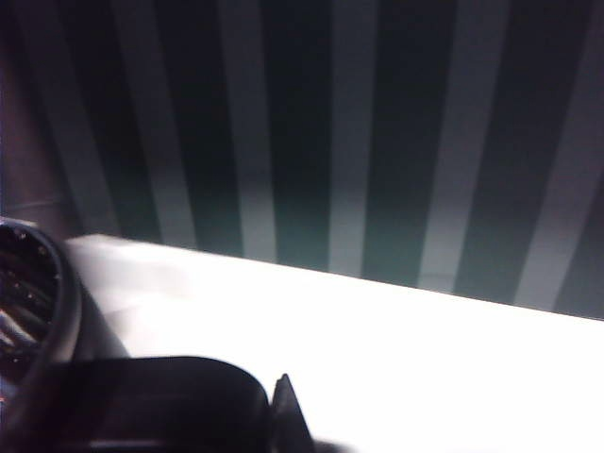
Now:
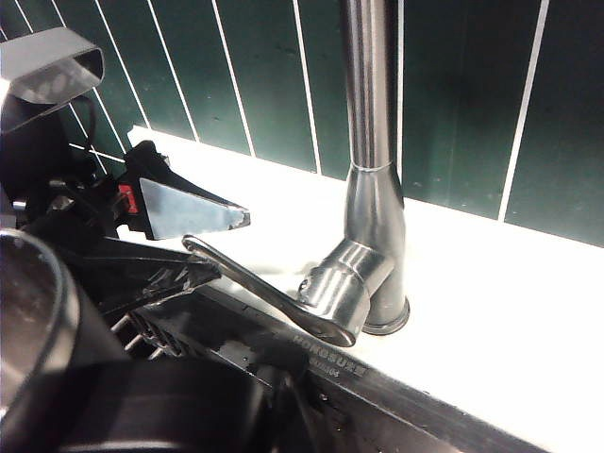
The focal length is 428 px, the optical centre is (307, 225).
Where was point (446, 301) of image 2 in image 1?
[153, 321]
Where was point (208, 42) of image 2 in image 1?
out of view
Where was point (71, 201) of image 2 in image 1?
out of view
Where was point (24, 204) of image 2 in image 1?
out of view
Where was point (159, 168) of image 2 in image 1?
out of view
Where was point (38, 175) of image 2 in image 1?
out of view
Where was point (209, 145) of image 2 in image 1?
out of view
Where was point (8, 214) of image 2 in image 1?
out of view
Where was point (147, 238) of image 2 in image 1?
out of view
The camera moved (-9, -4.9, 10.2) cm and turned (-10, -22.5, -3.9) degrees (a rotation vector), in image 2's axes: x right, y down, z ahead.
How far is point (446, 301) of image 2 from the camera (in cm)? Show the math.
Match in image 1: (153, 321)
Lens distortion: small
Corrected for the turn = (153, 321) rotated by (10, 22.5, 3.9) degrees = (326, 236)
Disparity in x = 326 − 446 = -120 px
Pixels from centre = 326 − 307 = 19 px
Depth = (focal length × move right − pixels from centre × move ahead) ÷ disparity = (428 × (-9) − 19 × 10.2) ÷ (-120) = (-3852 − 193.8) ÷ (-120) = -4045.8 ÷ (-120) = 33.7 cm
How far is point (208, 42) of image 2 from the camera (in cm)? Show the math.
Match in image 1: out of view, so can't triangulate
Estimated depth ≈ 36.5 cm
